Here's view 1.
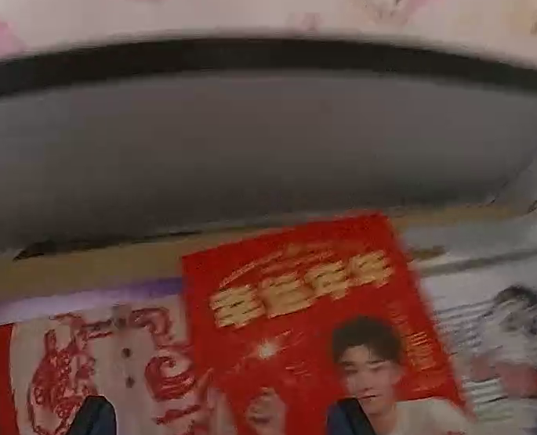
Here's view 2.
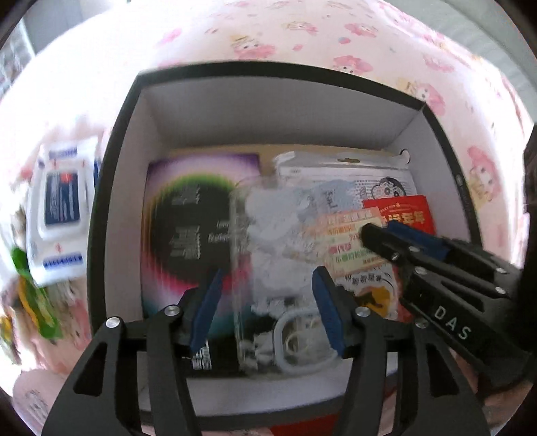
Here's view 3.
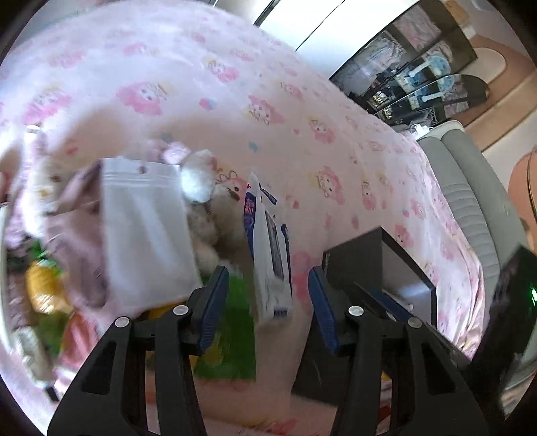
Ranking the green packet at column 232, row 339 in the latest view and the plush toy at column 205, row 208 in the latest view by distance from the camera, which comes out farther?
the plush toy

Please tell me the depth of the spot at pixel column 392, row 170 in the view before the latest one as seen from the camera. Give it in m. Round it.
0.20 meters

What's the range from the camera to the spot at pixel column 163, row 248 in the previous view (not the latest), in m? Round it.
0.14 meters

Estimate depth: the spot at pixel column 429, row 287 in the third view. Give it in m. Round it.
0.34 meters

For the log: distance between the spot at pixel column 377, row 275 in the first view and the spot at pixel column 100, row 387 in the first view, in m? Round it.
0.10 meters

